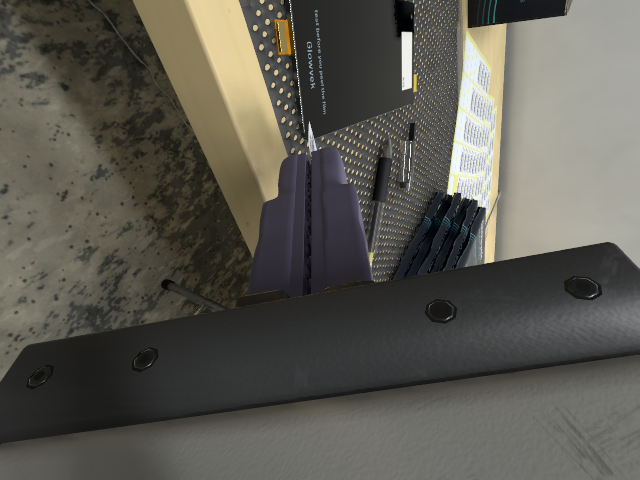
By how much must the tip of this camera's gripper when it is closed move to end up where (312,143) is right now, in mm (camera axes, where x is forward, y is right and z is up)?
(13, -1, 15)

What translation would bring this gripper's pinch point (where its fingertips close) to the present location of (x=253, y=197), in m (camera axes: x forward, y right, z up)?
(0.038, -0.031, -0.005)

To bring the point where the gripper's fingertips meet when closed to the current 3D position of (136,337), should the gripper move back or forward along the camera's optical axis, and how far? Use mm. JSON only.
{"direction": "back", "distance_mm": 80}

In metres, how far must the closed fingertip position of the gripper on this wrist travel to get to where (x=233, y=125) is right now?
0.043

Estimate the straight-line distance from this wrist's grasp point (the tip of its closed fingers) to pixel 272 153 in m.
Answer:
0.043

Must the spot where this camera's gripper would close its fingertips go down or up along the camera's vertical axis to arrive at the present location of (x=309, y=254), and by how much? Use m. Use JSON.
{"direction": "down", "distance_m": 0.030}

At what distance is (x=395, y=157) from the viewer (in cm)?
31.0

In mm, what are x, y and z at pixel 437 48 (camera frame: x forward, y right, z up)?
(354, 109, 177)

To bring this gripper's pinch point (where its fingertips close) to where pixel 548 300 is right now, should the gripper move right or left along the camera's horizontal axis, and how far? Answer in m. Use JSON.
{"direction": "right", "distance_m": 0.036}

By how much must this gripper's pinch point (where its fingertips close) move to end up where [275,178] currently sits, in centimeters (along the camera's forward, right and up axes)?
(3.9, -2.0, 0.4)

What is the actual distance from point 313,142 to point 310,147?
1.8 cm

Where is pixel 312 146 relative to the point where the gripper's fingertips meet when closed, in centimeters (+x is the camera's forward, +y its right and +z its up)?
(1.1, -0.1, 1.3)

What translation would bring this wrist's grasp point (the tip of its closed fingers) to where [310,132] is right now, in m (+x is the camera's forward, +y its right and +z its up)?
(0.014, -0.002, 0.020)

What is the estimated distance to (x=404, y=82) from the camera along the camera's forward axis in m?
0.292

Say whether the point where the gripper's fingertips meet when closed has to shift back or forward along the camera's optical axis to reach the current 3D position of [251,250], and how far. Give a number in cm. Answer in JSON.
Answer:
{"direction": "forward", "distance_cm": 7.2}

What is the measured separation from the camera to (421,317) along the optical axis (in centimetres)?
5.9

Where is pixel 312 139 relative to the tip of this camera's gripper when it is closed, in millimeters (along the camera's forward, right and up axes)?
(16, -1, 18)

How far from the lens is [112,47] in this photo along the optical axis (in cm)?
82.6
